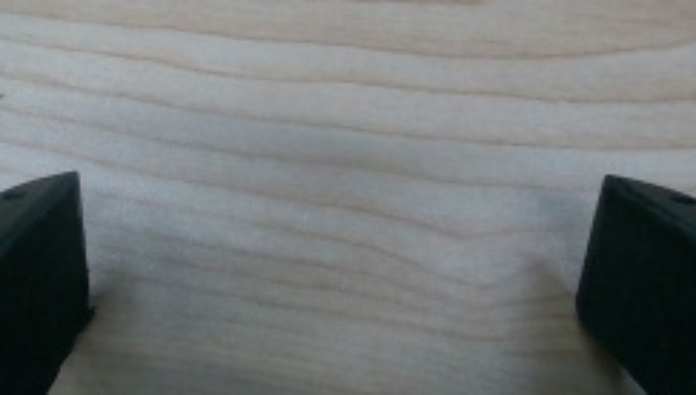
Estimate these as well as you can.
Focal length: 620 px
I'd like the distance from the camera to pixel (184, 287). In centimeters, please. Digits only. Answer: 10.0
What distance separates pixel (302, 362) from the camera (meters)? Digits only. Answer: 0.097
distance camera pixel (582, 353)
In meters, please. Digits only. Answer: 0.103
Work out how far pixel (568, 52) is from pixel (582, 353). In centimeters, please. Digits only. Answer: 6.0
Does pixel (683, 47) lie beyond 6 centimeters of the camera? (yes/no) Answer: yes
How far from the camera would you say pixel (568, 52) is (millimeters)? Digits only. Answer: 130
